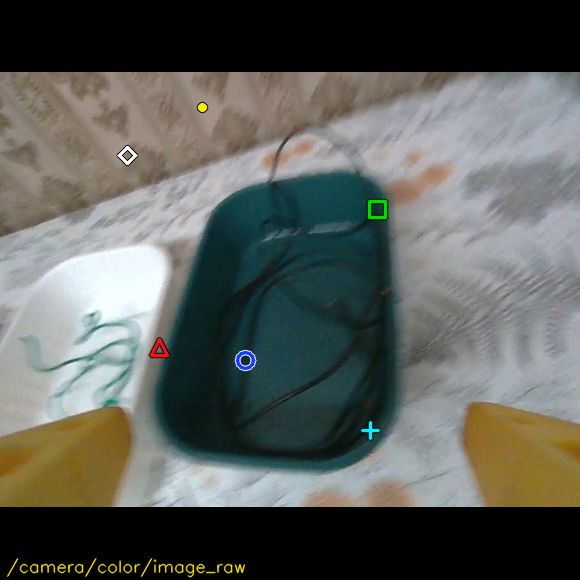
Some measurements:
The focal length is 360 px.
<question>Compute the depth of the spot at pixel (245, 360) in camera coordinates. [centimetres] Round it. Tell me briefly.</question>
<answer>Estimated at 31 centimeters.</answer>
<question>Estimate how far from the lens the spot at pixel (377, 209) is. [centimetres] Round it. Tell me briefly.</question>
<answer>Roughly 29 centimeters from the viewpoint.</answer>
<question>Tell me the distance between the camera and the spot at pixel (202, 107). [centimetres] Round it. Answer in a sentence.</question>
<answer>The camera is 46 centimeters from the spot at pixel (202, 107).</answer>
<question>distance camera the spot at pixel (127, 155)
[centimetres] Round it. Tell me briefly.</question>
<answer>Roughly 50 centimeters from the viewpoint.</answer>
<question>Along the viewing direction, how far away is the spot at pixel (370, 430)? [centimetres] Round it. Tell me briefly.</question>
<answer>Estimated at 25 centimeters.</answer>
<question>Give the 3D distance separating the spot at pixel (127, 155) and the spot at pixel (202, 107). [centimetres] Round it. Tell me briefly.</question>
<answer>Roughly 13 centimeters in a straight line.</answer>
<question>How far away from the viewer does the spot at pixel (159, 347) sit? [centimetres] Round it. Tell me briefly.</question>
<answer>28 centimeters.</answer>
